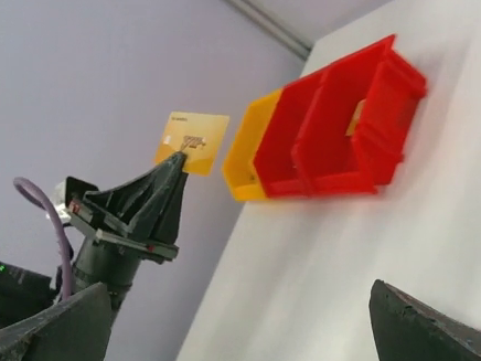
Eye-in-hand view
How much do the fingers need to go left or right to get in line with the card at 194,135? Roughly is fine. Close to 5 centimeters left.
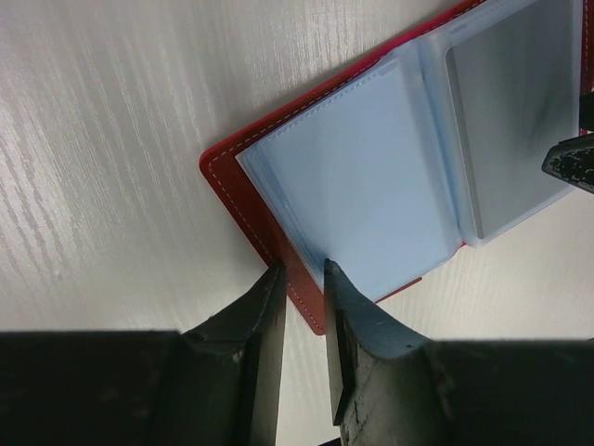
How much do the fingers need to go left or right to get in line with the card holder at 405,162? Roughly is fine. Close to 4 centimeters right.
